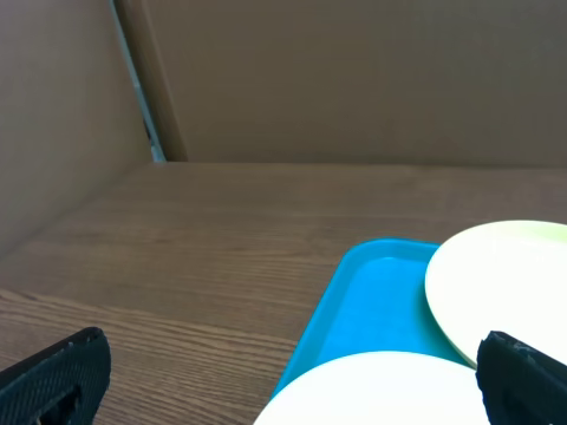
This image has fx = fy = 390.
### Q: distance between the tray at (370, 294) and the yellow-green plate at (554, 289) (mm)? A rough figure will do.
152 mm

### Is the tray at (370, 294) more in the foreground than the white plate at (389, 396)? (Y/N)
N

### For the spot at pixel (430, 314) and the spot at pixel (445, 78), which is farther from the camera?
the spot at pixel (445, 78)

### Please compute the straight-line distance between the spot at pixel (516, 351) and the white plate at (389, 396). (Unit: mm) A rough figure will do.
183 mm

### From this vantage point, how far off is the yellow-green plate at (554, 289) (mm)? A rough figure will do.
310 mm

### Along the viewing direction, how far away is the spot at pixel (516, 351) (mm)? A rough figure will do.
80 mm

